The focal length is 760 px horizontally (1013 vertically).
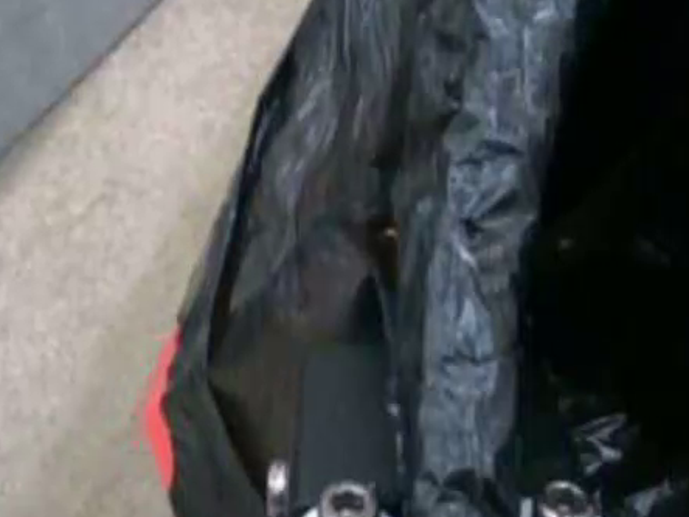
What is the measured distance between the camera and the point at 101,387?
498 mm

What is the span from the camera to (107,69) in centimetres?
63.3

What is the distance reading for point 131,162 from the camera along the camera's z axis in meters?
0.590

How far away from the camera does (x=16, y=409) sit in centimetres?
48.6

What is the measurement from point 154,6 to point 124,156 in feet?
0.419

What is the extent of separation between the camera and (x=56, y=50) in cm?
58.6

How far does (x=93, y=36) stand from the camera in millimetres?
616

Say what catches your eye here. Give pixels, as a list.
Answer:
- black bag (463, 235)

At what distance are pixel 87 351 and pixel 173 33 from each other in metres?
0.243

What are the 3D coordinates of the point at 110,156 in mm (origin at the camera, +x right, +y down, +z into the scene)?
(-181, -59, 592)

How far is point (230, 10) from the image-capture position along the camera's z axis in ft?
2.213

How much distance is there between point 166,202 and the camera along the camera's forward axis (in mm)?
574

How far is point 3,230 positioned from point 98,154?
0.083 metres

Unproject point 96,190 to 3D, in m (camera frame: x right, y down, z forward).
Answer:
(-0.186, -0.038, 0.575)
